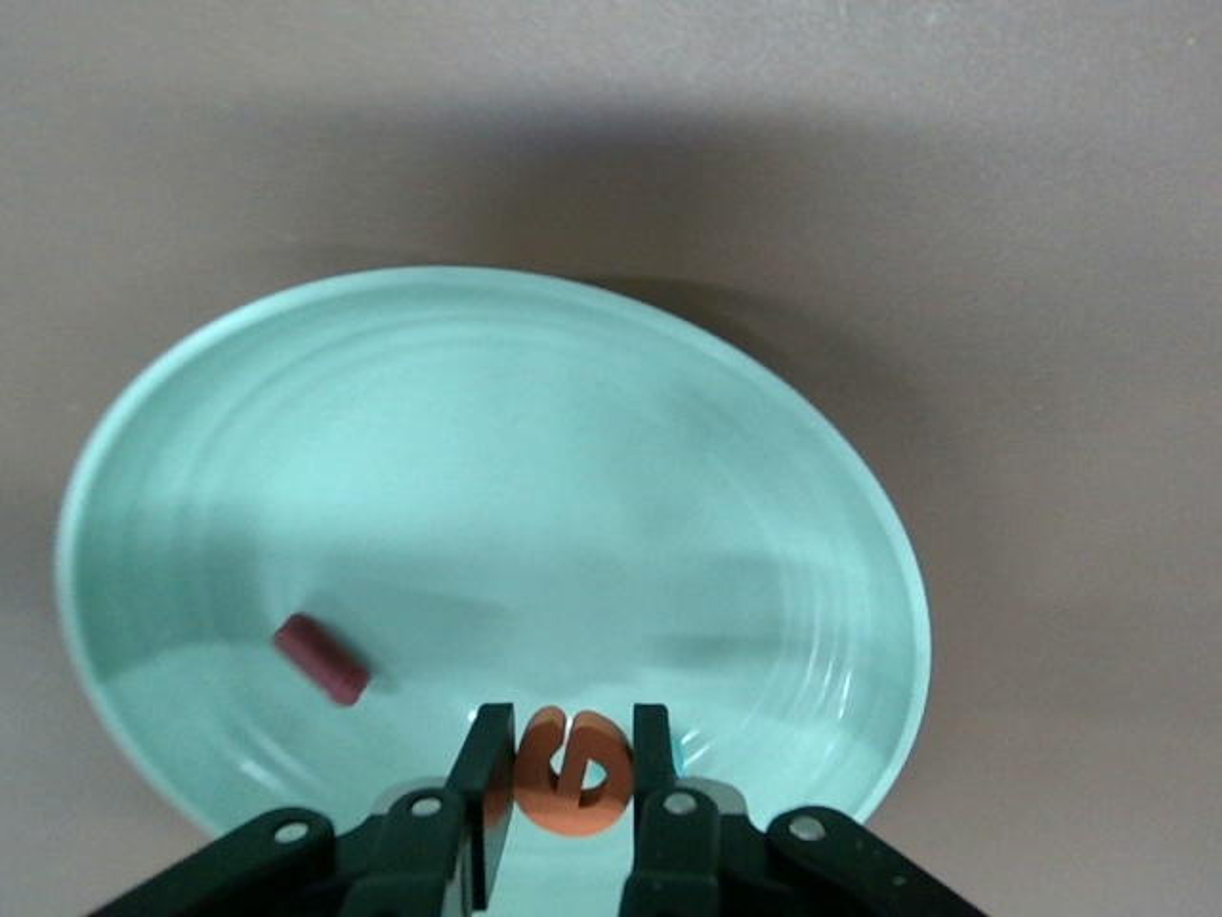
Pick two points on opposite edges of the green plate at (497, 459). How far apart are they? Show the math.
Physical size: about 18.0 cm
Edge pixels: (55, 555), (907, 540)
Size in the image = sqrt((907 - 55)^2 + (555 - 540)^2) = 852 px
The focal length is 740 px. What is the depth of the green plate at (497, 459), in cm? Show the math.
Distance = focal length * physical size / size in the image = 740 * 18.0 / 852 = 15.6 cm
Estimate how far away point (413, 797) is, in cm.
11.9
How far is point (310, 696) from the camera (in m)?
0.20
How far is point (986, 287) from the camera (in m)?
0.15
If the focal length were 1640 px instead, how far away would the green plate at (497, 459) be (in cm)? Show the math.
Distance = focal length * physical size / size in the image = 1640 * 18.0 / 852 = 34.6 cm
